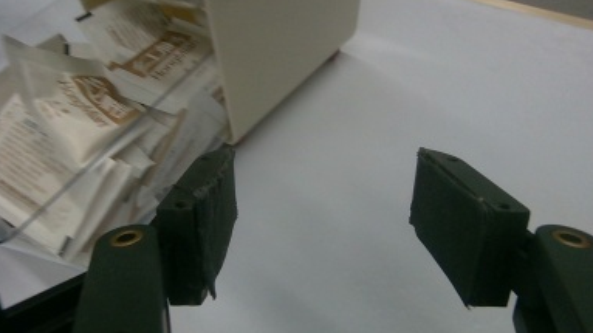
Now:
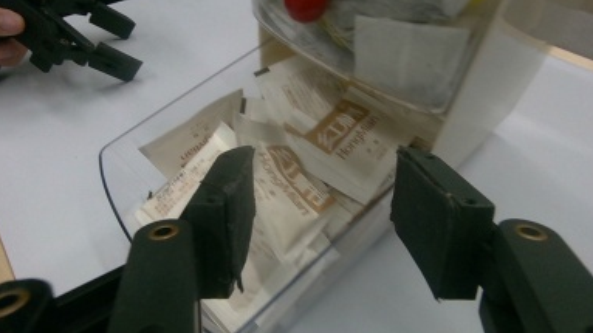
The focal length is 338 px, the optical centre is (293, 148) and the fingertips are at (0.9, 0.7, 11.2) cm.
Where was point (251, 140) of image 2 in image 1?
[50, 70]
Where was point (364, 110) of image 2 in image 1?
[186, 37]
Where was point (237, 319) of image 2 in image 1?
[55, 240]
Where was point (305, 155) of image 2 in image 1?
[120, 82]
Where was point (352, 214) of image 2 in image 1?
[165, 125]
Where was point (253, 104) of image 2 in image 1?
[78, 48]
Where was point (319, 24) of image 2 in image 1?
out of view
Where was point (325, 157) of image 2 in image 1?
[140, 80]
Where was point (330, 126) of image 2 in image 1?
[148, 53]
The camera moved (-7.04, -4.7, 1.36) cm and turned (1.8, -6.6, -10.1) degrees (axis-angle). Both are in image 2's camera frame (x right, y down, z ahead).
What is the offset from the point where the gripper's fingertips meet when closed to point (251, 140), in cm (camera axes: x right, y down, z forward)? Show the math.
In image 1: (50, 70)
Lens distortion: small
Without the rotation = (50, 70) rotated by (-1.8, 6.6, 10.1) degrees = (121, 51)
Disparity in x = 121 − 251 = -130 px
Pixels from centre = 121 − 293 = -172 px
Depth = (focal length × move right − pixels from centre × move ahead) ÷ disparity = (338 × (-7.04) − (-172) × 1.36) ÷ (-130) = (-2379.52 − (-233.92)) ÷ (-130) = -2145.6 ÷ (-130) = 16.5 cm
Right of the camera = (x − centre x) × depth ÷ focal length = (251 − 293) × 16.5 ÷ 338 = -2.1 cm
Down from the camera = (y − centre y) × depth ÷ focal length = (140 − 148) × 16.5 ÷ 338 = -0.4 cm
Offset = (right, down, depth) − fingertips = (-2.1, -0.4, 16.5) − (0.9, 0.7, 11.2) = (-3.0, -1.1, 5.3) cm
Would closing now pinch that exact spot? no
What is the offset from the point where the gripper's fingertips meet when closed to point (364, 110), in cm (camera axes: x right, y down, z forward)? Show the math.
In image 1: (186, 37)
Lens distortion: small
Without the rotation = (186, 37) rotated by (-1.8, 6.6, 10.1) degrees = (247, 38)
Disparity in x = 247 − 364 = -117 px
Pixels from centre = 247 − 293 = -46 px
Depth = (focal length × move right − pixels from centre × move ahead) ÷ disparity = (338 × (-7.04) − (-46) × 1.36) ÷ (-117) = (-2379.52 − (-62.56)) ÷ (-117) = -2316.96 ÷ (-117) = 19.8 cm
Right of the camera = (x − centre x) × depth ÷ focal length = (364 − 293) × 19.8 ÷ 338 = 4.2 cm
Down from the camera = (y − centre y) × depth ÷ focal length = (110 − 148) × 19.8 ÷ 338 = -2.2 cm
Offset = (right, down, depth) − fingertips = (4.2, -2.2, 19.8) − (0.9, 0.7, 11.2) = (3.3, -2.9, 8.6) cm
Would closing now pinch that exact spot? no
